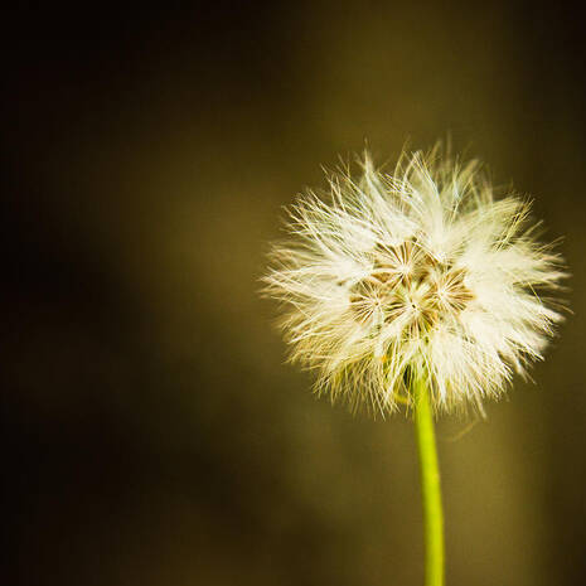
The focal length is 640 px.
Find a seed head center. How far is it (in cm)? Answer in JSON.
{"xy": [410, 287], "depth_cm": 5.9}
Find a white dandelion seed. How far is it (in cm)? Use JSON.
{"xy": [413, 284], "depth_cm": 6.0}
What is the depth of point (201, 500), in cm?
8.3
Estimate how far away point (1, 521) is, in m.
0.078
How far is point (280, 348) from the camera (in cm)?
8.4
